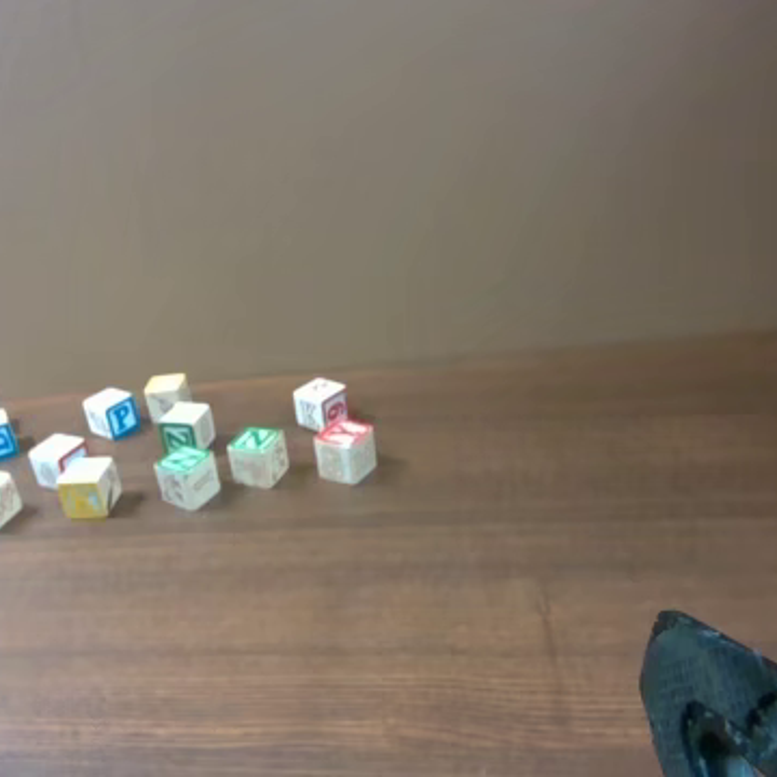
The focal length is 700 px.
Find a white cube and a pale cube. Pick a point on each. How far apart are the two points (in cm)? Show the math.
White cube: at (344, 443), depth ≈ 46.0 cm
Pale cube: at (257, 452), depth ≈ 46.7 cm
Gap across the image ≈ 5.7 cm
Depth gap = 46.7 - 46.0 = 0.7 cm
Total distance = sqrt(gap across the image^2 + depth gap^2) = sqrt(5.7^2 + 0.7^2) = 5.7 cm
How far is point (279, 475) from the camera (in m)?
0.48
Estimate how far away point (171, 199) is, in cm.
59.4
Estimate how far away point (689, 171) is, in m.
0.55
